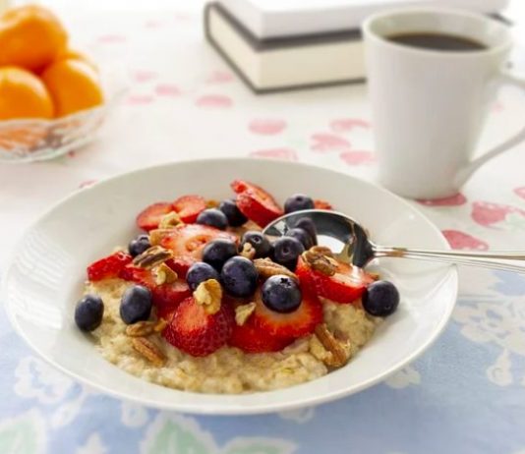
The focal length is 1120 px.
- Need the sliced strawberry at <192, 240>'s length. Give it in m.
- ~0.037 m
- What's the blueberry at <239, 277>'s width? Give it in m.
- ~0.017 m
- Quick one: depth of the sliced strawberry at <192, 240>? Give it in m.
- ~0.554 m
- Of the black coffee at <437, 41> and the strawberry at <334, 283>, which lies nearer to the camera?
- The strawberry
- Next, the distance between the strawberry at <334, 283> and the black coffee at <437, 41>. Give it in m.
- ~0.218 m
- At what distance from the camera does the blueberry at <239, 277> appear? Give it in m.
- ~0.512 m
